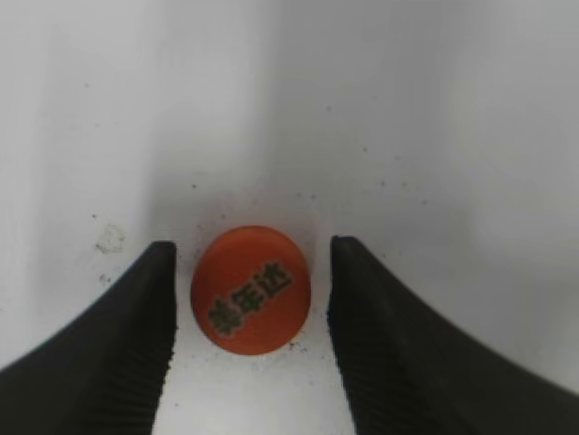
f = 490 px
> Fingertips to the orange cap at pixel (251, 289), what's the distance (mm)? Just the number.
13
